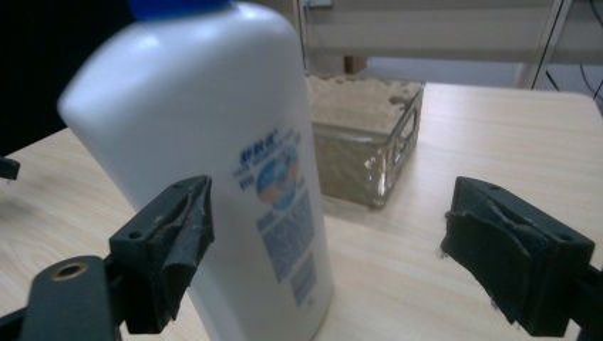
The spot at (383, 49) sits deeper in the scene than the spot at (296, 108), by 150.7 cm.
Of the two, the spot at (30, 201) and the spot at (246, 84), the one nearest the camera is the spot at (246, 84).
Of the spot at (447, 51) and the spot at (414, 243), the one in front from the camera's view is the spot at (414, 243).
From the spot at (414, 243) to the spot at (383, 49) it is 158.4 cm.
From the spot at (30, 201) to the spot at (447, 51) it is 165.5 cm.
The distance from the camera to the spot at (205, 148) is 9.6 cm.
